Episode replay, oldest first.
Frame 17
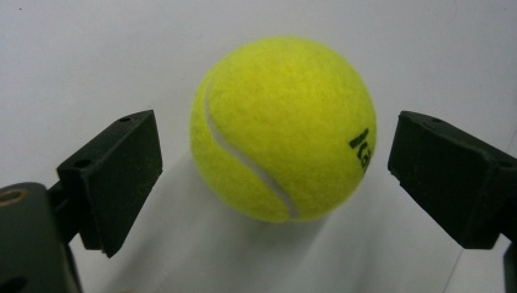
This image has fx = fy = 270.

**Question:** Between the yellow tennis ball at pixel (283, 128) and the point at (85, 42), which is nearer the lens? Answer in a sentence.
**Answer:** The nearer to the camera, of the point at (85, 42) and the yellow tennis ball at pixel (283, 128), is the yellow tennis ball at pixel (283, 128).

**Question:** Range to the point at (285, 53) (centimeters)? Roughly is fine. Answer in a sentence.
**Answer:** The z-distance from the camera to the point at (285, 53) is 7 centimeters.

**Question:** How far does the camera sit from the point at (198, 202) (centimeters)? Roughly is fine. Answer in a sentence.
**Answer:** The distance between the camera and the point at (198, 202) comes out to 12 centimeters.

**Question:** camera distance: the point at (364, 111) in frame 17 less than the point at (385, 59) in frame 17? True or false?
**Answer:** true

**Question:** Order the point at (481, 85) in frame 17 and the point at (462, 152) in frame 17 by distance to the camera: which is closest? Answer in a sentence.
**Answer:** From the camera's viewpoint, the closer of the point at (481, 85) in frame 17 and the point at (462, 152) in frame 17 is the point at (462, 152) in frame 17.

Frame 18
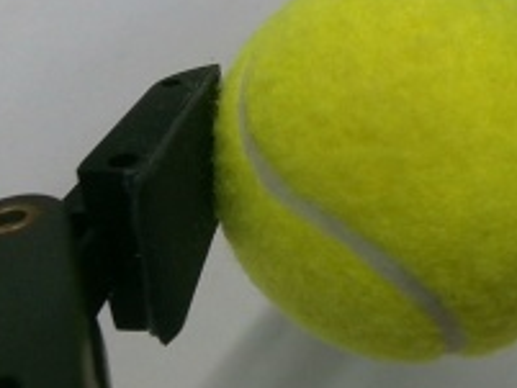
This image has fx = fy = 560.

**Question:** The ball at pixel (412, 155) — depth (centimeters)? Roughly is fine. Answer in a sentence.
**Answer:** The distance between the camera and the ball at pixel (412, 155) comes out to 6 centimeters.

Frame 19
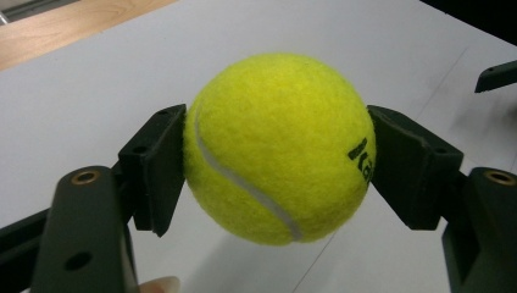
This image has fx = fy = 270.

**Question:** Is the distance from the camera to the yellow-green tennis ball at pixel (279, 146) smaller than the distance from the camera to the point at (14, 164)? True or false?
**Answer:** true

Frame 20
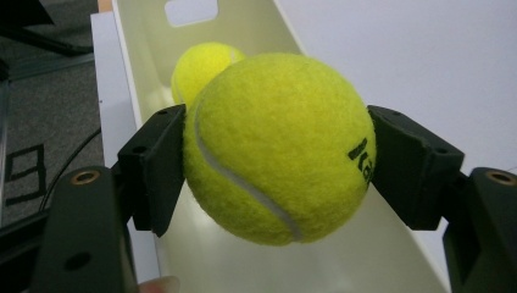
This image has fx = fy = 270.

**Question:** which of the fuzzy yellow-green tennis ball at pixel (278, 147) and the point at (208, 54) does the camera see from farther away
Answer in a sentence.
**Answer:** Depth comparison of the fuzzy yellow-green tennis ball at pixel (278, 147) and the point at (208, 54): the farther is the point at (208, 54).

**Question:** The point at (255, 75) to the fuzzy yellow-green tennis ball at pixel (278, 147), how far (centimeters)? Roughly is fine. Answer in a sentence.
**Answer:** The vector from the point at (255, 75) to the fuzzy yellow-green tennis ball at pixel (278, 147) has a length of 2 centimeters.

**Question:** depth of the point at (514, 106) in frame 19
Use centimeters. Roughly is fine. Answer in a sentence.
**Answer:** The camera depth at the point at (514, 106) in frame 19 is 30 centimeters.

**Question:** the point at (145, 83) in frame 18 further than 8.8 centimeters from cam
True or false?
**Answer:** true

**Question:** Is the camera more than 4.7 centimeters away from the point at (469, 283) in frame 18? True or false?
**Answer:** true

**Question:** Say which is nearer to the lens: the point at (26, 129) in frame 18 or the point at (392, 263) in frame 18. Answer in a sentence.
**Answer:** Measured from the camera, the closer of the point at (26, 129) in frame 18 and the point at (392, 263) in frame 18 is the point at (392, 263) in frame 18.

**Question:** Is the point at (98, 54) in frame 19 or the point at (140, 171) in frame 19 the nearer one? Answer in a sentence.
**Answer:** Checking the point at (98, 54) in frame 19 against the point at (140, 171) in frame 19, the one with less depth is the point at (140, 171) in frame 19.

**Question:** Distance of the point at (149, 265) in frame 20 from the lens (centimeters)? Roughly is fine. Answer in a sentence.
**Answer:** The depth of the point at (149, 265) in frame 20 is 20 centimeters.

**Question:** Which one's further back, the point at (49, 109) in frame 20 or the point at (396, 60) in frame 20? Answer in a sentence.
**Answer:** Measured from the camera, the farther of the point at (49, 109) in frame 20 and the point at (396, 60) in frame 20 is the point at (49, 109) in frame 20.

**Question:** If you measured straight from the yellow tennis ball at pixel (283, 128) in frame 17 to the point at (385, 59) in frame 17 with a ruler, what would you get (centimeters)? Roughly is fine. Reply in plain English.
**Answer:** Straight-line distance, the yellow tennis ball at pixel (283, 128) in frame 17 to the point at (385, 59) in frame 17: 13 centimeters.

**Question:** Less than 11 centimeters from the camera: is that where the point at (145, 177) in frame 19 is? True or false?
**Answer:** true

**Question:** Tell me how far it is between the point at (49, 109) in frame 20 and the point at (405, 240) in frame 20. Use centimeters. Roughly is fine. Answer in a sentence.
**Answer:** The point at (49, 109) in frame 20 and the point at (405, 240) in frame 20 sit about 129 centimeters from each other.

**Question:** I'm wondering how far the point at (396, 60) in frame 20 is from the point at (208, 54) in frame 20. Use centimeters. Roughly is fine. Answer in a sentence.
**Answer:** A string stretched from the point at (208, 54) in frame 20 to the point at (396, 60) in frame 20 would measure 20 centimeters.

